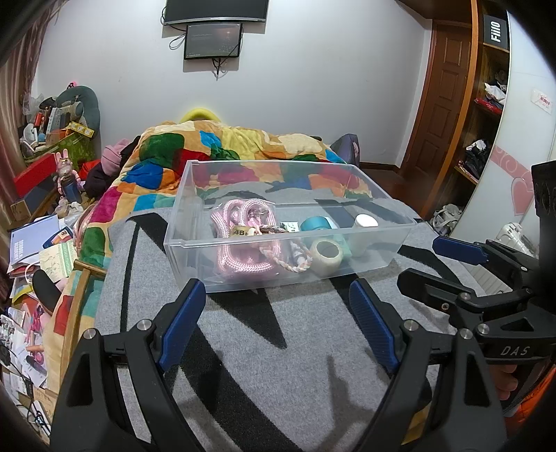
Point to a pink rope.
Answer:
[239, 257]

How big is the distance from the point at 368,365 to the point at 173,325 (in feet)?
0.56

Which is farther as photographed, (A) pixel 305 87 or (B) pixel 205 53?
(A) pixel 305 87

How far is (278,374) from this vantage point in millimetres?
142

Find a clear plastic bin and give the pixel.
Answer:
(194, 243)

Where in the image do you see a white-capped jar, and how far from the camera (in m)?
(366, 220), 0.240 m

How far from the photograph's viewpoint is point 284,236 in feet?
0.55

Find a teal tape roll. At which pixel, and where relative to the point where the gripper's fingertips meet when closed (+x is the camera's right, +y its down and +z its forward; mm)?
(314, 223), offset (43, -37, 117)

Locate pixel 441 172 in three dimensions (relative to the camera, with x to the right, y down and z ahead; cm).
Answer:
(110.0, -35.5, 110.0)

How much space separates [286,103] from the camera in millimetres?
1551

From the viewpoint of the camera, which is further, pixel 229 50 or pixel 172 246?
pixel 229 50

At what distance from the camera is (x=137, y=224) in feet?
0.84

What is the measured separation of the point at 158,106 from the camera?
1.25 m

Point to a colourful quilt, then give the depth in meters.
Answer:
[222,150], 0.760 meters

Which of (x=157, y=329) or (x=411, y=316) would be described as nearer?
(x=157, y=329)

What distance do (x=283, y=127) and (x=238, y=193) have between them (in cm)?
159.7

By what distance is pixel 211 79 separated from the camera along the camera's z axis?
1.26m

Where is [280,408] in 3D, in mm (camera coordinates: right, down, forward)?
(2, 139, 118)

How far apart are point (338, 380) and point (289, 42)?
73.24 inches

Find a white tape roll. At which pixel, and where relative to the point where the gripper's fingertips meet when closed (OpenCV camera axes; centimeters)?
(326, 252), offset (4.5, -0.9, 6.5)

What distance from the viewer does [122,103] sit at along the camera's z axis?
1109 millimetres

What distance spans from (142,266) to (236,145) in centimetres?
70.1

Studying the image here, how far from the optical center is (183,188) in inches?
7.99
